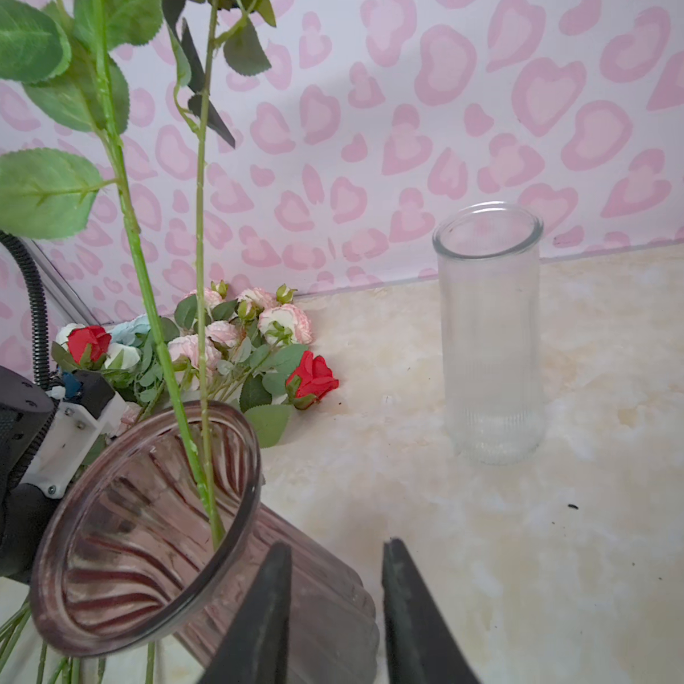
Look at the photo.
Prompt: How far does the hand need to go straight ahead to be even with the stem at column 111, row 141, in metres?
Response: 0.117 metres along the approach axis.

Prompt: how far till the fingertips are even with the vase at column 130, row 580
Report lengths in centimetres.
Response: 4.5 centimetres.

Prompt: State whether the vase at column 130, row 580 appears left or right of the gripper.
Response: Left.

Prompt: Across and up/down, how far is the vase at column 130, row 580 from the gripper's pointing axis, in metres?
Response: You'd move 0.087 metres left and 0.074 metres down.

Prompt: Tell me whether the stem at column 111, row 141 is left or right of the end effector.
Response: The answer is left.

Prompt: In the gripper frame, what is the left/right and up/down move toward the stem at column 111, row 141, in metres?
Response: It's 0.090 metres left and 0.086 metres up.

